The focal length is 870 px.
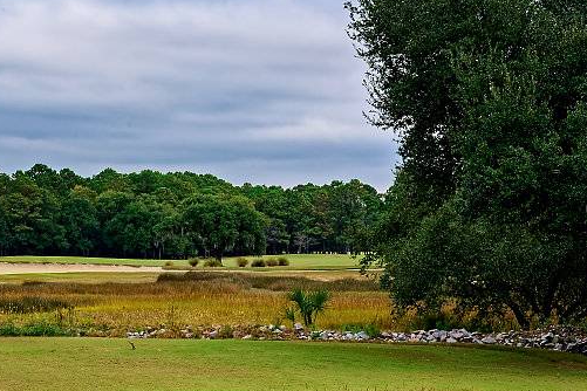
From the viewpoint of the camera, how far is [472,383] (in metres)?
15.6

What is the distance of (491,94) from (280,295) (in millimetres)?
21928

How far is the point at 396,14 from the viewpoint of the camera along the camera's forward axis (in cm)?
2276

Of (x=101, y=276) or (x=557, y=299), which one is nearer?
(x=557, y=299)

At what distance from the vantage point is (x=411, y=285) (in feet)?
87.7

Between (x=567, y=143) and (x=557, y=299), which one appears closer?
(x=567, y=143)

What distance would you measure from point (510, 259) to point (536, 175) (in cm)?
717

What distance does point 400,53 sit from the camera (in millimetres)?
23186

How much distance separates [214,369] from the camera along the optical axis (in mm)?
16890

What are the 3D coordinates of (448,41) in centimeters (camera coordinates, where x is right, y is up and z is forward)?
(375, 375, 2222)

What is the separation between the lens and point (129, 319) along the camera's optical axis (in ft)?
98.1

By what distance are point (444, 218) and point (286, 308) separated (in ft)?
30.4

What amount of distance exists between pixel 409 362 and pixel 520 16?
925cm

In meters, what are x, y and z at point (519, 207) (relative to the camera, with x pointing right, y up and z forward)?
(5.03, -0.30, 20.17)

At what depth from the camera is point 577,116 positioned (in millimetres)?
18986

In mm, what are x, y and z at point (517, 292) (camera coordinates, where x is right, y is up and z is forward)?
(7183, -3155, 28894)

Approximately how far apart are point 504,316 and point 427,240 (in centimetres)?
557

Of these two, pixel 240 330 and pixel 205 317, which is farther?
pixel 205 317

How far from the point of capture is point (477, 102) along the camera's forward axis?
20604 millimetres

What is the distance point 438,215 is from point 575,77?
7.38m

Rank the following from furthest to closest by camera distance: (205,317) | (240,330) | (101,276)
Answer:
(101,276), (205,317), (240,330)

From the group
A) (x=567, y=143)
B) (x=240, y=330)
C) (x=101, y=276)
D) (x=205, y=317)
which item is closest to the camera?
(x=567, y=143)

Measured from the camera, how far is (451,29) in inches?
869
